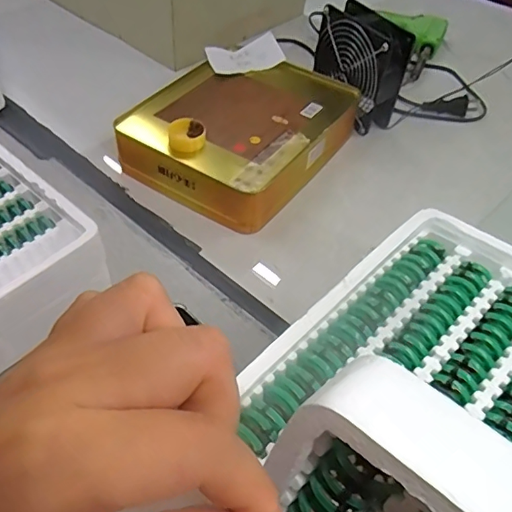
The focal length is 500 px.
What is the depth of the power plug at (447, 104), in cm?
67.3
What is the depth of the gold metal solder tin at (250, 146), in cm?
59.9
